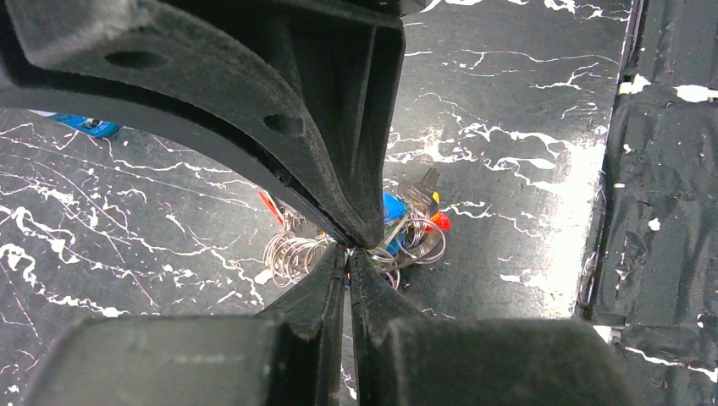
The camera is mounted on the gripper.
* **true distance pixel column 671, row 73 to pixel column 604, row 150:** 2.7 inches
* **3D dist pixel column 527, row 341 to pixel column 384, row 141:** 4.2 inches
* **estimated depth of pixel column 514, row 257:** 9.3 inches
* **measured distance pixel column 514, row 257 to pixel column 157, row 288:** 11.3 inches
* **farther object (pixel column 571, row 95 | pixel column 157, row 288):** pixel column 157, row 288
* **pixel column 604, row 150 camera depth:** 9.3 inches
* **farther-by pixel column 384, row 141 vs pixel column 527, row 341:** 3.9 inches
* **depth of pixel column 671, row 73:** 9.3 inches
